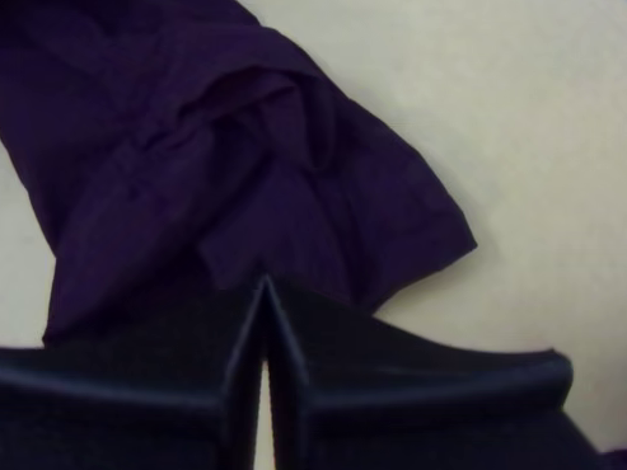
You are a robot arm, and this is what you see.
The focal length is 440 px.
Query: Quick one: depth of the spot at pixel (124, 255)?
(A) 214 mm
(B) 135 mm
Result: (A) 214 mm
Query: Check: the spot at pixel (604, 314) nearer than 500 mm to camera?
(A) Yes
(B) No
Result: (A) Yes
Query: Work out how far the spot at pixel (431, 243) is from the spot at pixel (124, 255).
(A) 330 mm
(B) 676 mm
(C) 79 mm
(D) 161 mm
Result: (D) 161 mm
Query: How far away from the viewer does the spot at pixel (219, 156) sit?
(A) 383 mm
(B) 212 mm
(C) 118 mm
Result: (B) 212 mm
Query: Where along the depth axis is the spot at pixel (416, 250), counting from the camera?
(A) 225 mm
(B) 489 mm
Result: (A) 225 mm
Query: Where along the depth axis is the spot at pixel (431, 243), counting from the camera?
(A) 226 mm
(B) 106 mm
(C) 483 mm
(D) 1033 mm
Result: (A) 226 mm
